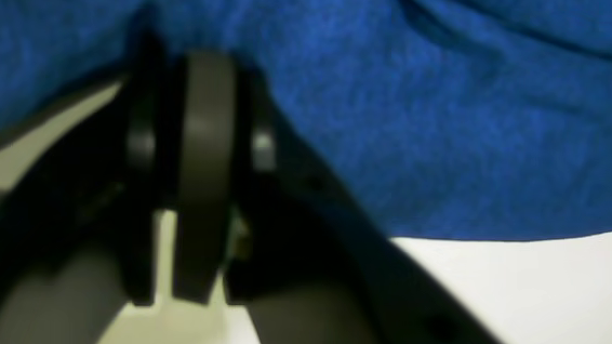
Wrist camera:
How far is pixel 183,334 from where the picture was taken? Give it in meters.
0.137 m

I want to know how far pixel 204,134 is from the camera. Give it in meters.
0.093 m

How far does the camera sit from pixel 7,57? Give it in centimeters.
9.4 cm

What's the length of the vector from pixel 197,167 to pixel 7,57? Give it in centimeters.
3.9 cm

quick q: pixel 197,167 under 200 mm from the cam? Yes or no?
yes

